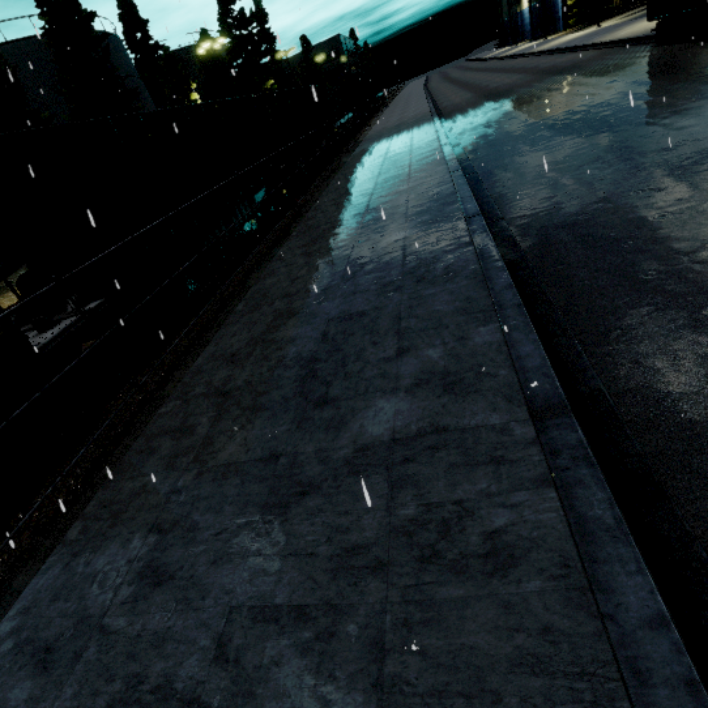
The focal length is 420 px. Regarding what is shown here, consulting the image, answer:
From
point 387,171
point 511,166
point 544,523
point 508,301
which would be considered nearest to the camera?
point 544,523

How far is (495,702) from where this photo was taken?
2260 millimetres

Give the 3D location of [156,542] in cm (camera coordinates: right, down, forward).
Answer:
(-193, 183, 399)

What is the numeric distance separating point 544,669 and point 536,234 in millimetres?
6896

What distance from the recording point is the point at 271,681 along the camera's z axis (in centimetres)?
267

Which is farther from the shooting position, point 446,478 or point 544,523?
point 446,478

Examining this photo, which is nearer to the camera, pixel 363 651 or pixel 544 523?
pixel 363 651

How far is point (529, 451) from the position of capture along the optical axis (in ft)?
11.5

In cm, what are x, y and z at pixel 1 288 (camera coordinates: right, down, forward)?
(-1780, -333, 2027)

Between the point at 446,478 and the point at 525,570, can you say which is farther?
the point at 446,478

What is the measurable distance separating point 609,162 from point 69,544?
38.8 ft

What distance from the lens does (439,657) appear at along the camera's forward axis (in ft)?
8.21

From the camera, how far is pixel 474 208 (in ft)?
29.6

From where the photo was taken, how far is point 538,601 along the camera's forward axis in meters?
2.59

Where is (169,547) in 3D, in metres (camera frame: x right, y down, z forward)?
(-1.75, 1.83, 3.88)

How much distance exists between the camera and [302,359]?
239 inches

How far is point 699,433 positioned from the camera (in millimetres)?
3463

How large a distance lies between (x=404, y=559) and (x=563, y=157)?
11.4 metres

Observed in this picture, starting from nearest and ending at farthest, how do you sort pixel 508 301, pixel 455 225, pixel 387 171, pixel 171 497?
pixel 171 497, pixel 508 301, pixel 455 225, pixel 387 171

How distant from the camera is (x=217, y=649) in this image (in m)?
2.94

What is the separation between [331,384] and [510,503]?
266 centimetres

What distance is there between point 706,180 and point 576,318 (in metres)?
4.34

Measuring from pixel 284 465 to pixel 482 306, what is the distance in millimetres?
3299
